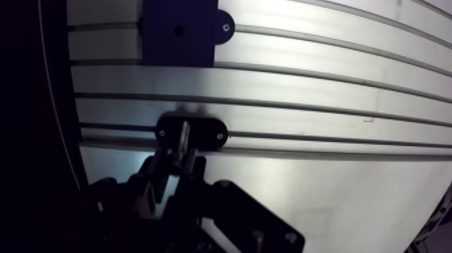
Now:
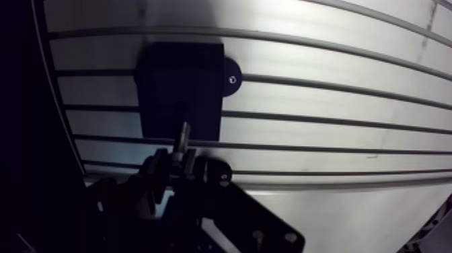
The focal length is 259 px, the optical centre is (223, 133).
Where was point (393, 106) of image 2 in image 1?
[381, 64]
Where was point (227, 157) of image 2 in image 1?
[222, 114]
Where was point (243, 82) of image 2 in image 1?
[235, 32]
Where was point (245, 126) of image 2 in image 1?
[240, 79]
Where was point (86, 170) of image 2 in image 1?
[83, 135]
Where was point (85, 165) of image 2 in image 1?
[82, 130]
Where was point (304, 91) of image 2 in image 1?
[293, 43]
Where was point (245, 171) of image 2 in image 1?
[241, 133]
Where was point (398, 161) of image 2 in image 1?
[395, 128]
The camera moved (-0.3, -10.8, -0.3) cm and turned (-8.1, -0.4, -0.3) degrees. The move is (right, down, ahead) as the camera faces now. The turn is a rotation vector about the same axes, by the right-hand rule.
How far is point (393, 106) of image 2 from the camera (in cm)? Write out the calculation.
In image 1: (381, 64)
Lens distortion: too large to triangulate
Depth by eye ≈ 30.6 cm
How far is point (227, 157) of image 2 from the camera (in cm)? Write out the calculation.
In image 1: (222, 114)
Lens distortion: small
Corrected for the turn = (222, 114) rotated by (8.1, 0.4, 0.3) degrees = (224, 77)
Shift in y = 77 − 157 = -80 px
Pixels from centre = 77 − 133 = -56 px
Depth = (focal length × move down − pixels from centre × move ahead) / shift = (259 × (-10.8) − (-56) × (-0.3)) / (-80) = (-2797.2 − 16.8) / (-80) = -2814 / (-80) = 35.2 cm
